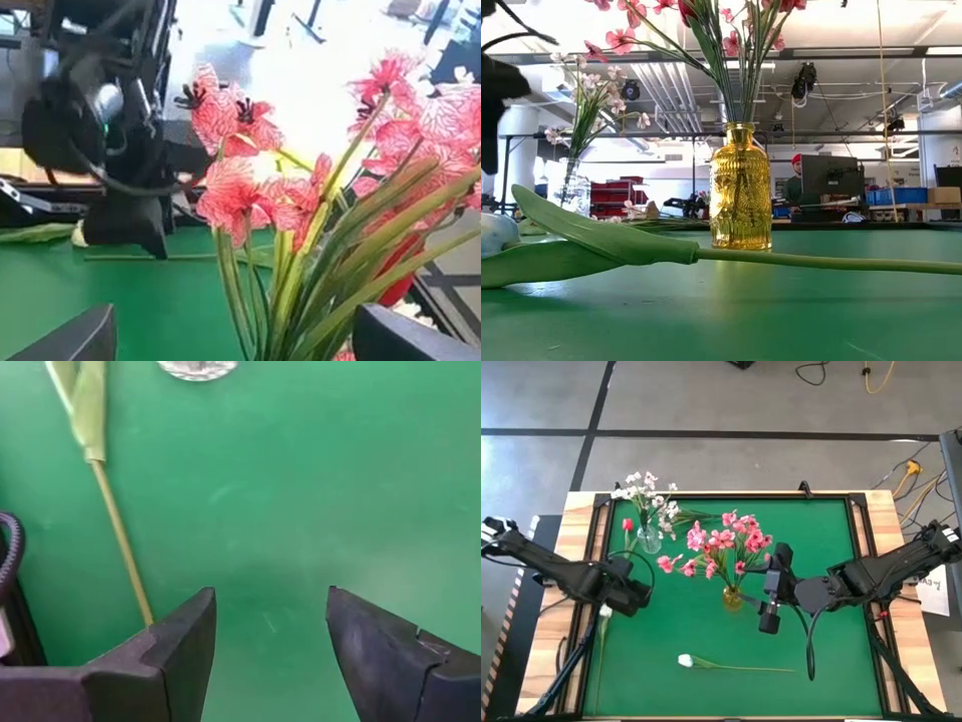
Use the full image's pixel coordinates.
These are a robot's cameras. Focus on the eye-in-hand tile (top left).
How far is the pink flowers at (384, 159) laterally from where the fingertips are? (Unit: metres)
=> right 0.061 metres
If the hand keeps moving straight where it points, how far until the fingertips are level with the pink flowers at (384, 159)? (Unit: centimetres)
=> approx. 9.6 centimetres
